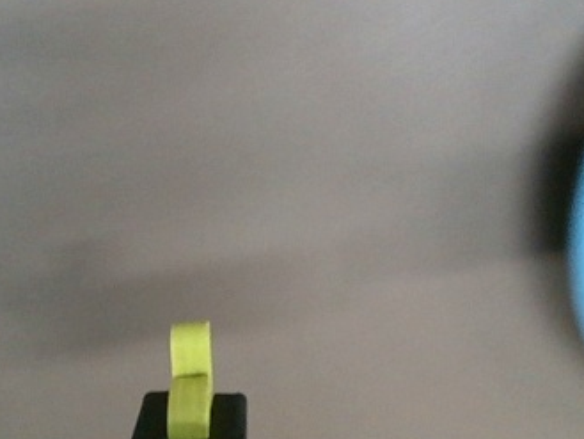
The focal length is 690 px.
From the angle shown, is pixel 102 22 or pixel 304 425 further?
pixel 304 425

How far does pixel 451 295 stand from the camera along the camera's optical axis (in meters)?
0.253

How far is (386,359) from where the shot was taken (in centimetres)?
26.2

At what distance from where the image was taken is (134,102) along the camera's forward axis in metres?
0.218

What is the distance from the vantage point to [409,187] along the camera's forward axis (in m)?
0.235

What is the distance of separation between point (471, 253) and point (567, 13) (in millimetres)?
85

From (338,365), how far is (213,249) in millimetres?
66

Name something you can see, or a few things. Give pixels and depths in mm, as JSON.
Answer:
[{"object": "yellow letter", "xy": [189, 397], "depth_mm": 143}]

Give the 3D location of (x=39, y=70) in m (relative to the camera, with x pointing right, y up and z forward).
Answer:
(-0.081, 0.048, 0.212)

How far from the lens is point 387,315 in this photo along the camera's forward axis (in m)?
0.255

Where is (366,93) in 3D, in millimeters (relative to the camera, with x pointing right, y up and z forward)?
(24, 41, 222)

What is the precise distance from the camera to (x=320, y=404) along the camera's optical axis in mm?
269

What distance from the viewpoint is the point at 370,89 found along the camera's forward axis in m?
0.221

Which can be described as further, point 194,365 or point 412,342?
point 412,342

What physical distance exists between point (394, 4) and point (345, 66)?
0.024 m

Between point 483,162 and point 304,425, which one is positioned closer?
point 483,162

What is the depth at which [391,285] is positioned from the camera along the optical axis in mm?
250

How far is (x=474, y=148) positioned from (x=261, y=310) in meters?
0.093
